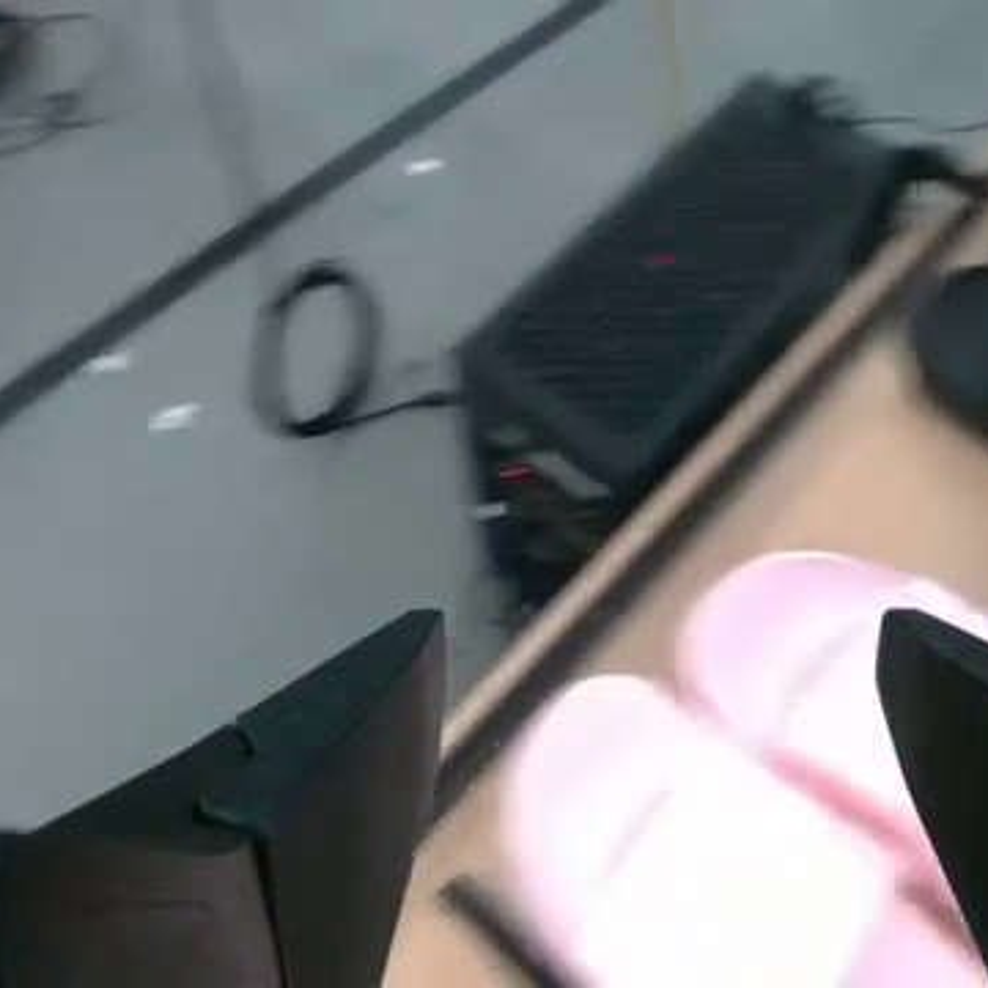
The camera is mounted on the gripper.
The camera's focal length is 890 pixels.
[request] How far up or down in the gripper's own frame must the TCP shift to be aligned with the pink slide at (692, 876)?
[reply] It's 14.6cm down in the gripper's frame.
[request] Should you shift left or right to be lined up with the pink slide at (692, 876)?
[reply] From what I can see, right.
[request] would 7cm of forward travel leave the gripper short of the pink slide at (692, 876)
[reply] Yes.
